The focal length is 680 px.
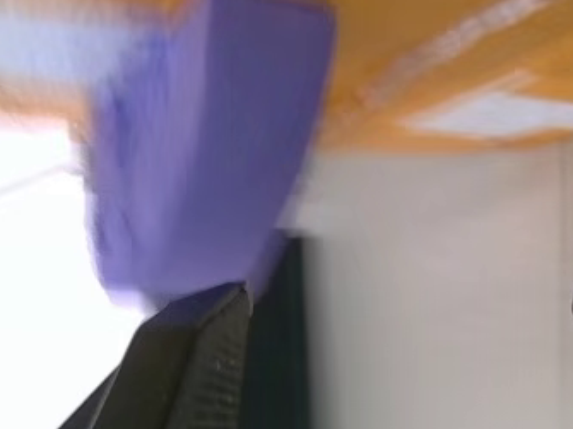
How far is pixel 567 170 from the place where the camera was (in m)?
0.23

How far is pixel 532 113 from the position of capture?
0.20 meters

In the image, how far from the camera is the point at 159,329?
0.08m

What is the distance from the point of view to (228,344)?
8.7 cm

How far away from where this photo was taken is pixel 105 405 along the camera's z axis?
0.224 ft
